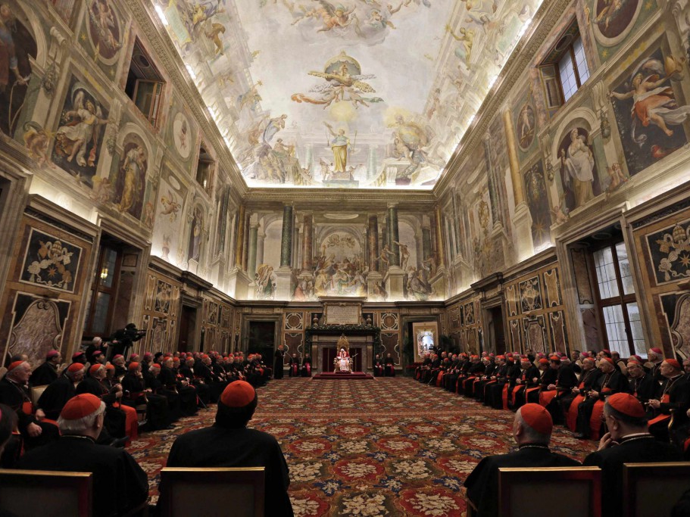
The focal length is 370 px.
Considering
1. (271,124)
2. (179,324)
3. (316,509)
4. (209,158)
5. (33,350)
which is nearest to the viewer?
(316,509)

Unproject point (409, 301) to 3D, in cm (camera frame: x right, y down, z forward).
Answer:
(350, 234, 1975)

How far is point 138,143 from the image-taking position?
33.1 feet

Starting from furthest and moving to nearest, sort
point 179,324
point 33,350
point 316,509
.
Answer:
point 179,324, point 33,350, point 316,509

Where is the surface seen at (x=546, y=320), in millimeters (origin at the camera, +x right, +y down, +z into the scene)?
(5481, 1686, 9824)

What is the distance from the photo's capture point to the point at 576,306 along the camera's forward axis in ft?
28.6

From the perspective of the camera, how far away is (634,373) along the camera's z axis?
543 centimetres

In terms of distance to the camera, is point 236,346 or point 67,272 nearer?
point 67,272

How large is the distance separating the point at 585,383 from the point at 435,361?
8.57 metres

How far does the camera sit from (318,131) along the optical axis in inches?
800

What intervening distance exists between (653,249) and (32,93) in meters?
11.5

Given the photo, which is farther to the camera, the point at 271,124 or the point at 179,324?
the point at 271,124

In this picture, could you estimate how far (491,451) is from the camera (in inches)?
182

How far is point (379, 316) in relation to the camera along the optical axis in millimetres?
19767

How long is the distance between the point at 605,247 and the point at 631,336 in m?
2.12

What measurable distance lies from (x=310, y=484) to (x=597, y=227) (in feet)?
26.1

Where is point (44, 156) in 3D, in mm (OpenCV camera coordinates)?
(-5489, -1869, 6769)

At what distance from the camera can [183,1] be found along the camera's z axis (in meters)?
11.4

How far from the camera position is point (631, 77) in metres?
7.30

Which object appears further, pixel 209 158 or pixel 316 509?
pixel 209 158

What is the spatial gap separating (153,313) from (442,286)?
14319 millimetres

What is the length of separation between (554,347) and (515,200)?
481 cm

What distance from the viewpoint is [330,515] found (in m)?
3.01
